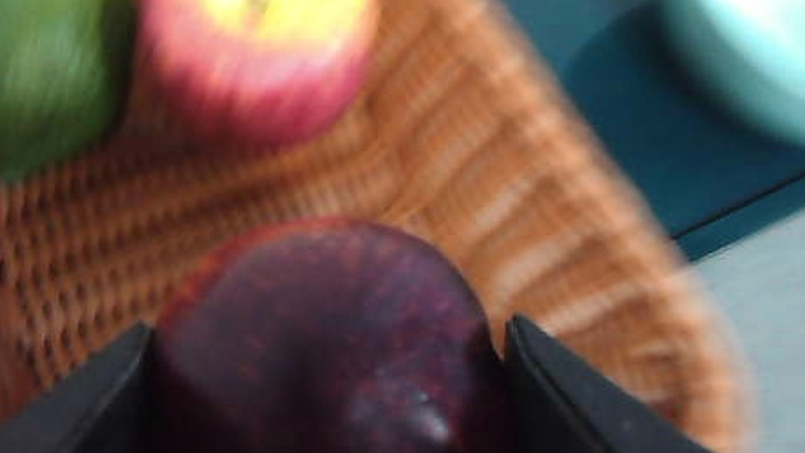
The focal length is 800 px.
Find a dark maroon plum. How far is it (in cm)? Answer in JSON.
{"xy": [333, 406], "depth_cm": 9.8}
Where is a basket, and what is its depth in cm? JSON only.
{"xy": [514, 188], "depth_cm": 23.3}
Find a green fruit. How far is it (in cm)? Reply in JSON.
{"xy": [29, 46], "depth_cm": 22.2}
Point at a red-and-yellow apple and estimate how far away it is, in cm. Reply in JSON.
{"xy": [261, 20], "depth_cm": 21.8}
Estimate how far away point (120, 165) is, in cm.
26.4
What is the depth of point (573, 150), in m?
0.222
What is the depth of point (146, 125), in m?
0.271
